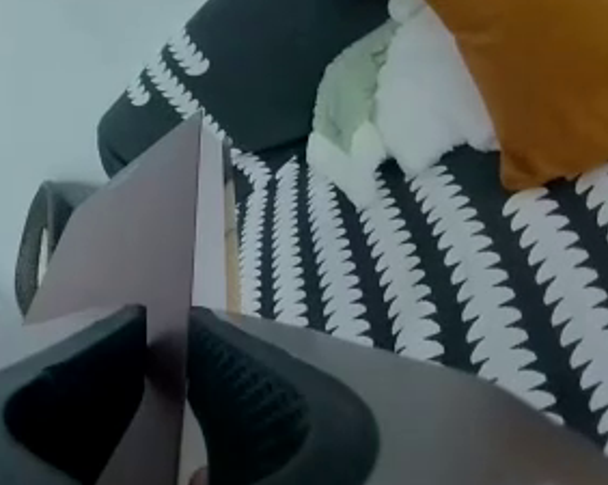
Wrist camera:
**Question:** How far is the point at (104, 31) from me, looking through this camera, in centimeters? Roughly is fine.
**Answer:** 44 cm

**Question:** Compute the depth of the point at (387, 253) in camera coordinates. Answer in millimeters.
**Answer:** 388 mm

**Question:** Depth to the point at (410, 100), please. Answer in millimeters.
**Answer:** 394 mm

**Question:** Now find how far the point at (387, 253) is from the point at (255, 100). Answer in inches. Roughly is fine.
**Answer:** 13 in

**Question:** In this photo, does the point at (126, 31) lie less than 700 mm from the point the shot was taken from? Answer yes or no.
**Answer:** Yes

